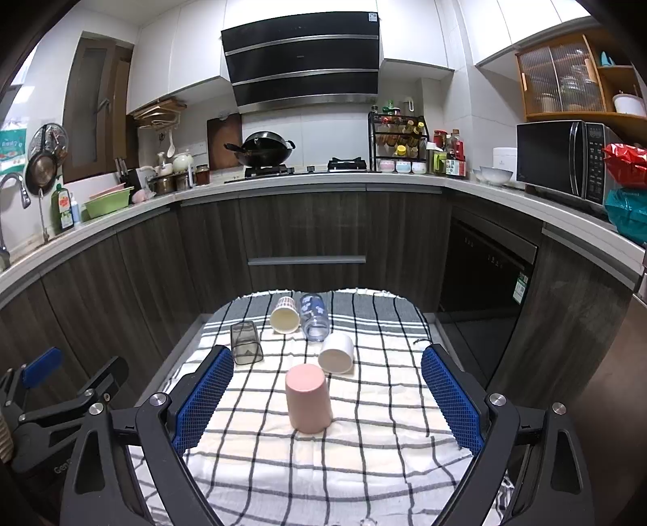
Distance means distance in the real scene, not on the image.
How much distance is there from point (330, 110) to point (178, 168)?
3.577 feet

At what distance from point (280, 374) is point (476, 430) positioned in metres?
0.467

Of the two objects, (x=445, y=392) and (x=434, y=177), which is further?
(x=434, y=177)

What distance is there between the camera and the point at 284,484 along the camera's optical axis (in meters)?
0.269

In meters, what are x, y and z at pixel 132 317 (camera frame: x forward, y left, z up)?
(0.802, 0.818, -0.164)

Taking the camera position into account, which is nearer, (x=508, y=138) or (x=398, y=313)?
(x=398, y=313)

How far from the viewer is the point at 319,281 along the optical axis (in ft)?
4.129

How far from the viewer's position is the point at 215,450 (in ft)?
1.001

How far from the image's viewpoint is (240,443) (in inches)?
12.79

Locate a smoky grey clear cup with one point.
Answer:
(246, 343)

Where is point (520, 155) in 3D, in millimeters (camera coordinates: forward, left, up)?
(650, -738, 472)

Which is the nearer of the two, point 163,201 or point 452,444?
point 452,444

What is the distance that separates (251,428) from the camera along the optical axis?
0.356 metres

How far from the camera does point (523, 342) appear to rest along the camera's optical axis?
20.87 inches

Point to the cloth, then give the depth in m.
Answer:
[364, 425], 0.361 m

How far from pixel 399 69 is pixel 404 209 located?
938mm

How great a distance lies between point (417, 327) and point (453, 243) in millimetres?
625

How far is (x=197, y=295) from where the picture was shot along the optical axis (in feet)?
4.394

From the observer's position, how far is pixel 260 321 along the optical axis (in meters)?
0.655
